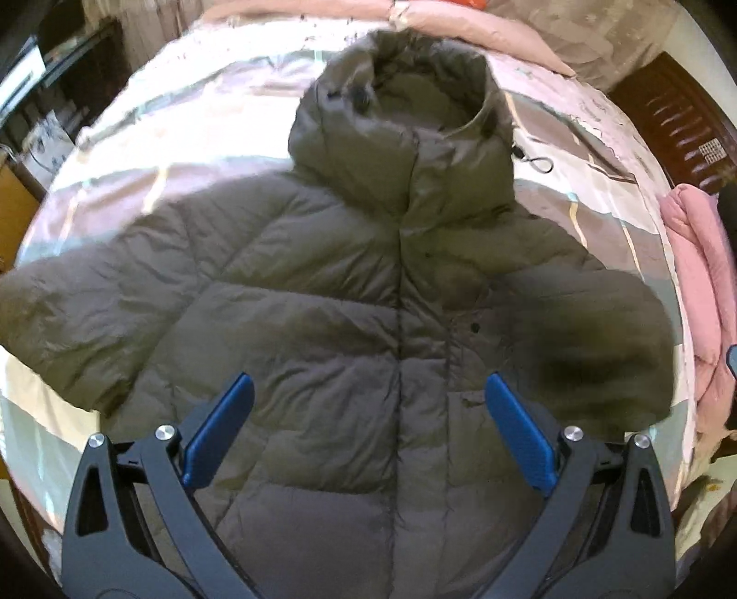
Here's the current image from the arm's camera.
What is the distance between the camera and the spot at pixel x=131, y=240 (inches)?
The spot at pixel x=131, y=240 has a depth from the camera of 9.1 in.
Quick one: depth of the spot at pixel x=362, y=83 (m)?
The spot at pixel x=362, y=83 sits 0.252 m from the camera.
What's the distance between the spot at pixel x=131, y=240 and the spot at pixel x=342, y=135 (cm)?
Between the spot at pixel x=131, y=240 and the spot at pixel x=342, y=135, the distance is 25.9 cm.
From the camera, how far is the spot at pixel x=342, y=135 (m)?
The distance from the camera to the spot at pixel x=342, y=135 is 0.247 m.
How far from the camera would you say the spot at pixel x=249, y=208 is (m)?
From where the picture was taken, the spot at pixel x=249, y=208 is about 0.259 m away.
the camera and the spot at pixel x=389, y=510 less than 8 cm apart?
no
